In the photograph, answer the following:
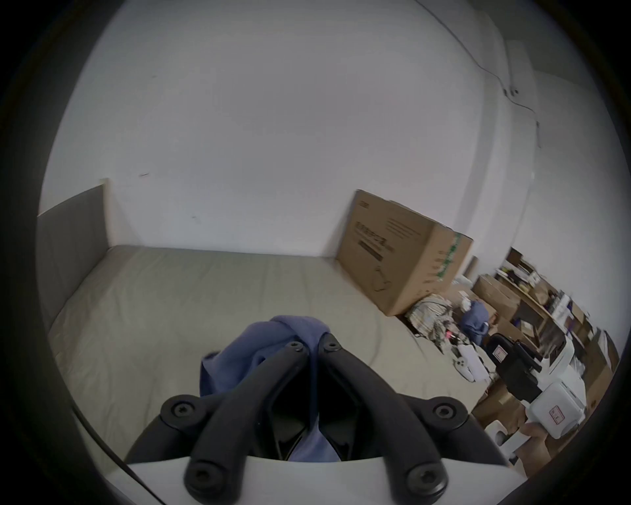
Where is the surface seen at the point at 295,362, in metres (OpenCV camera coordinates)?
(-0.009, 0.050, 0.076)

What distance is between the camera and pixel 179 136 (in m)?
0.635

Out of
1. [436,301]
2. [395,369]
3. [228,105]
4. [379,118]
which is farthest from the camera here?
[379,118]

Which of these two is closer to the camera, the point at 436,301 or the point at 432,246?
the point at 432,246

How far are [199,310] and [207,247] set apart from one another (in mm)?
508

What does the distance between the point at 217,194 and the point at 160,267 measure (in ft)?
1.534

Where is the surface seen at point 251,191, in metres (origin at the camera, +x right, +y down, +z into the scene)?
(-0.340, -0.330, 0.920)

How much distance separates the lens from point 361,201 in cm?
111.2

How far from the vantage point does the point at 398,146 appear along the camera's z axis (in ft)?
3.529

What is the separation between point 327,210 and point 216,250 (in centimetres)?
71.1

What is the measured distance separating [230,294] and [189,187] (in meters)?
0.594

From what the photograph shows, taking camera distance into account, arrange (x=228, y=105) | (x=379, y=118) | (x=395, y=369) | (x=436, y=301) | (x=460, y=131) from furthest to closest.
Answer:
1. (x=460, y=131)
2. (x=379, y=118)
3. (x=436, y=301)
4. (x=228, y=105)
5. (x=395, y=369)

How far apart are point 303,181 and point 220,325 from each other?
83.1 cm

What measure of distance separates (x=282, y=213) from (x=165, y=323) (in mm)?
808

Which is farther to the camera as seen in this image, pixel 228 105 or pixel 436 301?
pixel 436 301

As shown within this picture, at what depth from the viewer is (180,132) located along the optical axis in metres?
0.625

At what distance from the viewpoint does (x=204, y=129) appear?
0.673m

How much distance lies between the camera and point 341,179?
1.072 metres

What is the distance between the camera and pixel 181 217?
82.7 centimetres

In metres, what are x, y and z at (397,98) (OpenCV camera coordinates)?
(0.547, -1.039, 0.889)

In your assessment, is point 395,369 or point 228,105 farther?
point 228,105

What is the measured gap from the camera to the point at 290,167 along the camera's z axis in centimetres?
93.1

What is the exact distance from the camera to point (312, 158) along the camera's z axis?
95.1cm
